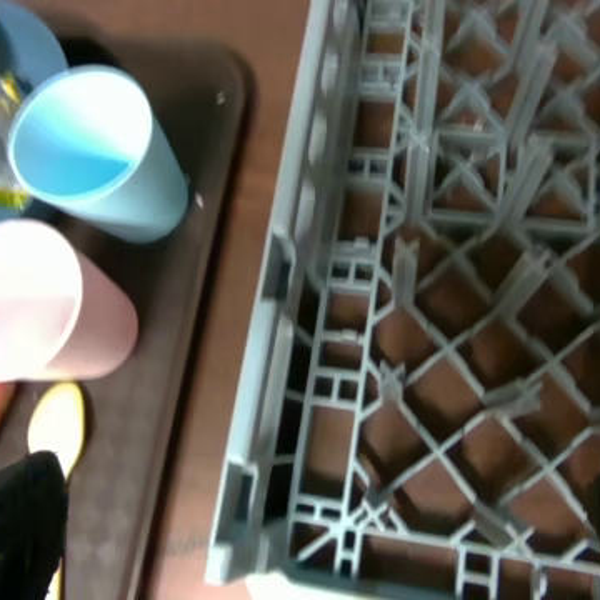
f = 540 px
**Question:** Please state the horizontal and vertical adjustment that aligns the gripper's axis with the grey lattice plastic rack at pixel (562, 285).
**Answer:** 0.132m to the right, then 0.047m down

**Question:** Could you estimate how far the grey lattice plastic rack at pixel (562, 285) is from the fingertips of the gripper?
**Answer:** 0.248m

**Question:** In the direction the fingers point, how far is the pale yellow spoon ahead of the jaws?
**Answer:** 0.185m

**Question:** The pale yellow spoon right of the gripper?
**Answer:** no

